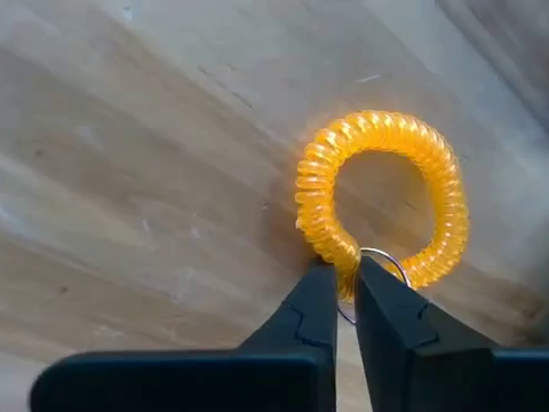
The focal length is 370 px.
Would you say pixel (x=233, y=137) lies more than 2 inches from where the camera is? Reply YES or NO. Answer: YES.
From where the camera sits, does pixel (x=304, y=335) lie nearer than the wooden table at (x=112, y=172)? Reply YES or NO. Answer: YES.
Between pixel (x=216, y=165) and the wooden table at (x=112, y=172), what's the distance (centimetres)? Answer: 2.2 centimetres.
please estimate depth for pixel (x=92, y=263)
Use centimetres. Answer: 9.1 centimetres.
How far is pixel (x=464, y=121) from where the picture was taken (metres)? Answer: 0.095 metres.
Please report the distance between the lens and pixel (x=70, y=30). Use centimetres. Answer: 7.3 centimetres.
